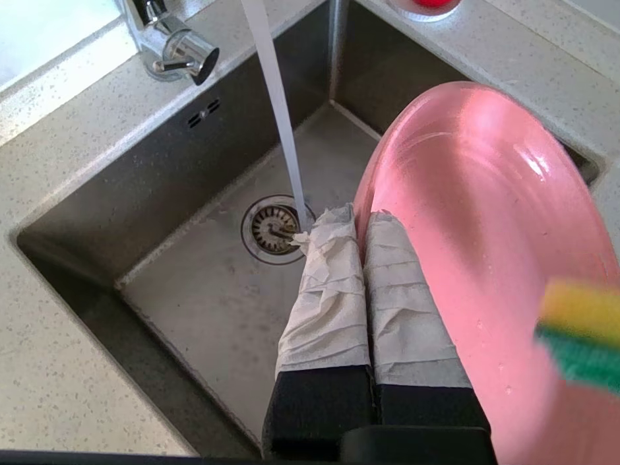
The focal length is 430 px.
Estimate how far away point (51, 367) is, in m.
0.358
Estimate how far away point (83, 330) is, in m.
0.377
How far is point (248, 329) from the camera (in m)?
0.556
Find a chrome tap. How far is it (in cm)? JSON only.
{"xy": [179, 55], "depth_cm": 41.4}
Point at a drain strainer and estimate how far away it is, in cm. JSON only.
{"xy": [270, 221], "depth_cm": 62.3}
